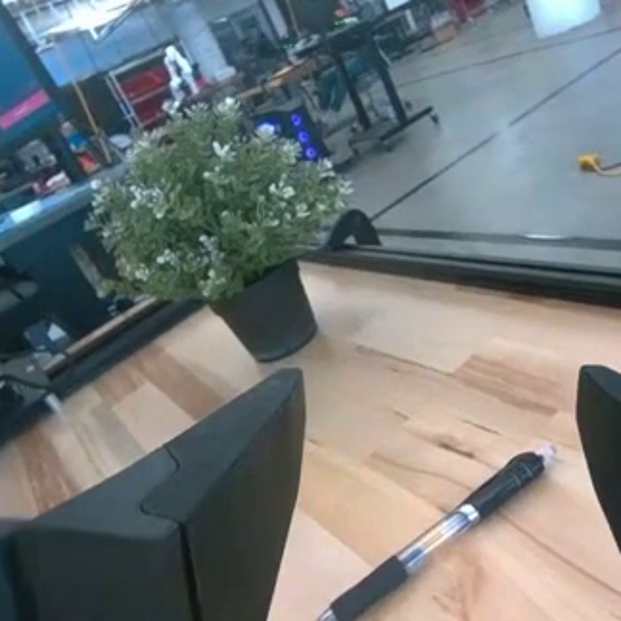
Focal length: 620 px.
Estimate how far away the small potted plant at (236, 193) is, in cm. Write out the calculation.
Physical span ≈ 15.0 cm
Endpoints: (186, 297), (269, 128)
Span in the image = √((269 − 186)² + (297 − 128)²) = 188 px
Distance = focal length × physical span / span in the image = 620 × 15.0 / 188 = 49.5 cm
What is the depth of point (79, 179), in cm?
145.4
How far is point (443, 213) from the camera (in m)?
3.275
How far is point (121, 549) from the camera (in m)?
0.047
